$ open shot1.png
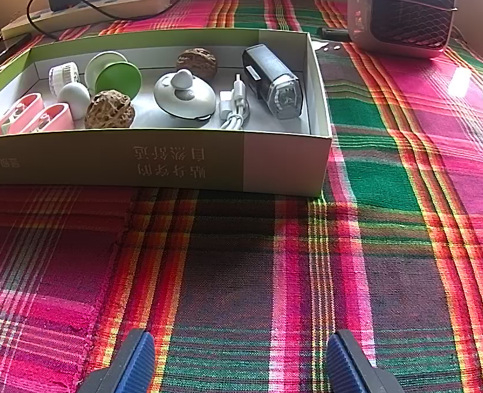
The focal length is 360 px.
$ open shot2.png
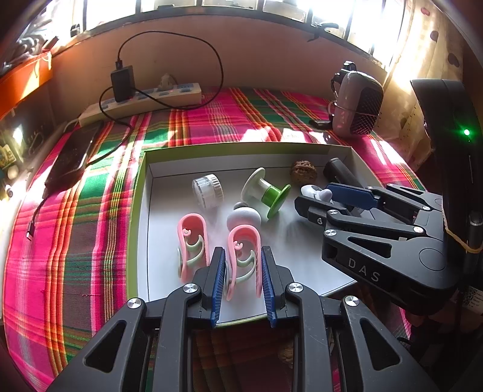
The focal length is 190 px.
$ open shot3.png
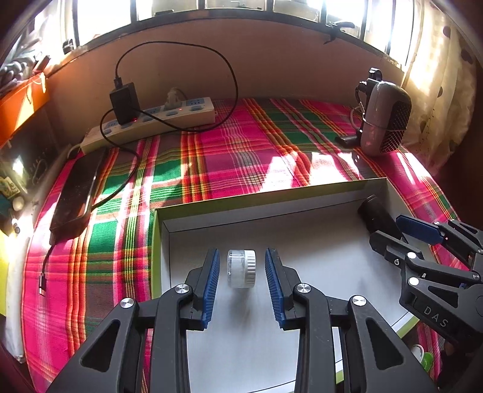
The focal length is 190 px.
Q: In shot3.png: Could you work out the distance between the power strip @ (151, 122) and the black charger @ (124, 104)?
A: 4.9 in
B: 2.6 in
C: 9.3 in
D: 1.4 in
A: B
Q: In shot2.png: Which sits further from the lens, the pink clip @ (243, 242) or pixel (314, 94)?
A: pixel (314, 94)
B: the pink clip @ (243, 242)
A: A
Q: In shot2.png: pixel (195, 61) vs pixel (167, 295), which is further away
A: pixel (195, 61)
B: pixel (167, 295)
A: A
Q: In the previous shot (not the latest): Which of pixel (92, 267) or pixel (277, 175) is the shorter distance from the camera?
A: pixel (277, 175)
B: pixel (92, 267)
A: B
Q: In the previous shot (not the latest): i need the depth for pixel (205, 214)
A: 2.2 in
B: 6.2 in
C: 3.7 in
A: B
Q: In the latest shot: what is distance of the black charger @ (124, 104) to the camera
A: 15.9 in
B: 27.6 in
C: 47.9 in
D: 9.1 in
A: D
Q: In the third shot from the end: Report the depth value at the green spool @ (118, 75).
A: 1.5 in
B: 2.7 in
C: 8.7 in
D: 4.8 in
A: C
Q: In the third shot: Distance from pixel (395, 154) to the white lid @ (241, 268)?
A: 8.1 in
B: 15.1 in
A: B
